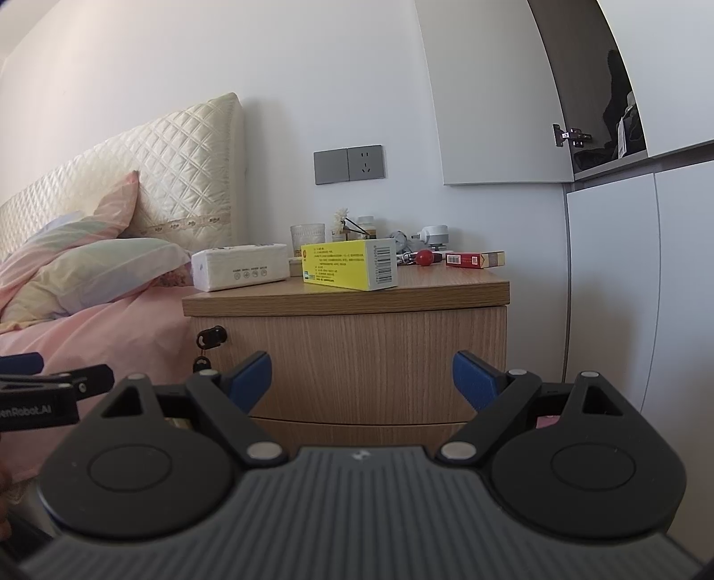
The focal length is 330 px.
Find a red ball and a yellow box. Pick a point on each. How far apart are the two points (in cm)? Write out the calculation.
Red ball: pixel (425, 256), depth ~ 56.5 cm
Yellow box: pixel (358, 264), depth ~ 34.3 cm
Difference in the image plane ~ 11.4 cm
Depth difference = 56.5 - 34.3 = 22.2 cm
Straight-line distance = sqrt(difference in the image plane**2 + depth difference**2) = sqrt(11.4**2 + 22.2**2) = 25.0 cm
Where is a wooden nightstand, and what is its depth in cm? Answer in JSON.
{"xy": [363, 363], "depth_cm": 36.6}
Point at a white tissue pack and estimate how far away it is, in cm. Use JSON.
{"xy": [219, 268], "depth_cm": 42.9}
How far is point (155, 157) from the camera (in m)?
0.710
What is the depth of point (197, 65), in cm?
79.5
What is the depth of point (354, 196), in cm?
79.7
